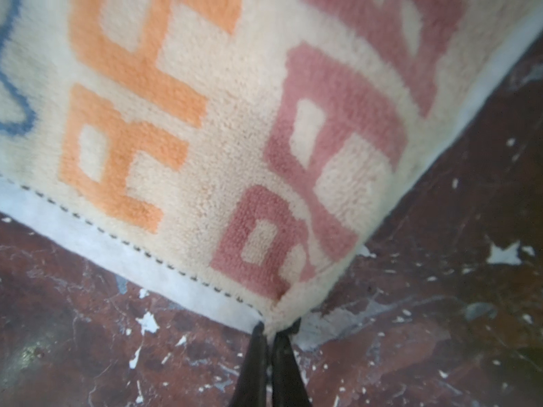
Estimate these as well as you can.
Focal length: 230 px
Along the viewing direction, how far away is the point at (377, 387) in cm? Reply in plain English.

The point at (377, 387) has a depth from the camera of 10 centimeters.

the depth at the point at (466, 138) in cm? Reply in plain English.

The point at (466, 138) has a depth from the camera of 7 centimeters.

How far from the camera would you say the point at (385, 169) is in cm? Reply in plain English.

The point at (385, 169) sits 7 centimeters from the camera.

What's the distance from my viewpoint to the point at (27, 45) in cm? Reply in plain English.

The distance between the camera and the point at (27, 45) comes out to 7 centimeters.

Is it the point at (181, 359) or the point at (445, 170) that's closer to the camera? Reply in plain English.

For the point at (181, 359) versus the point at (445, 170), closer to the camera is the point at (445, 170).

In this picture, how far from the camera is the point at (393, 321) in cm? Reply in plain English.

The distance between the camera and the point at (393, 321) comes out to 9 centimeters.

